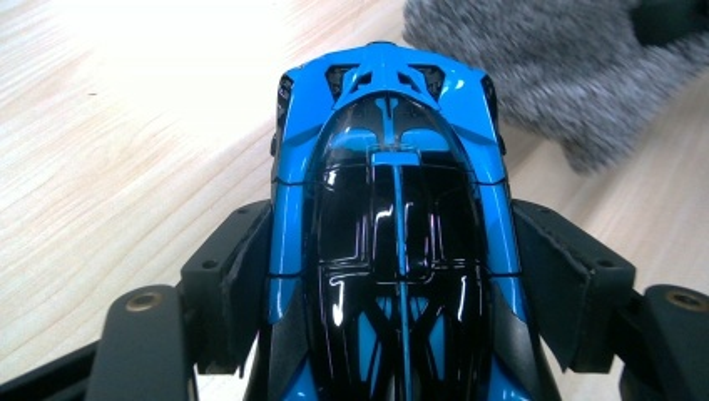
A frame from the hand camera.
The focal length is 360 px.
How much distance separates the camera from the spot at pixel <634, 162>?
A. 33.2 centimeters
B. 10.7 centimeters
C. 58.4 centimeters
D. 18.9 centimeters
D. 18.9 centimeters
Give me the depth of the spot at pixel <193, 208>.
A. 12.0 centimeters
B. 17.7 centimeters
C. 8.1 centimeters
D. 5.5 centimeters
B. 17.7 centimeters
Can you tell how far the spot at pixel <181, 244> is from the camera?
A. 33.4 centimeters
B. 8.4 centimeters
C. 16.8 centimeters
C. 16.8 centimeters
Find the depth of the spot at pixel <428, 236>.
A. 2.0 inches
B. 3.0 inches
B. 3.0 inches
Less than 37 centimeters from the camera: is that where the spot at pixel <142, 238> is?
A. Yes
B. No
A. Yes
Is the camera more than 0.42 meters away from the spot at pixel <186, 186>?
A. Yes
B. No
B. No
